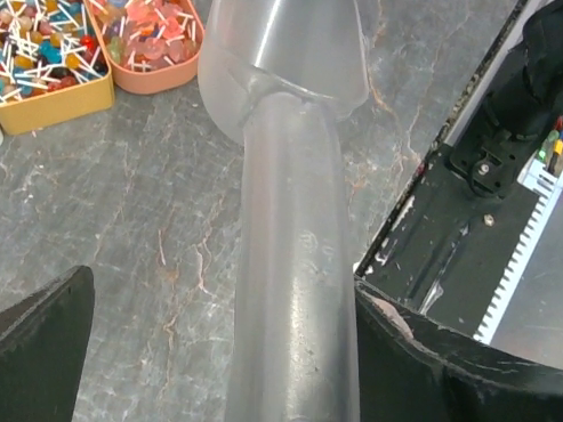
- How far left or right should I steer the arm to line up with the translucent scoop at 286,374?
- right: 1.7 cm
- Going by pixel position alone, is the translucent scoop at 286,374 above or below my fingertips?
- below
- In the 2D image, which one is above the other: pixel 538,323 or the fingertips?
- the fingertips
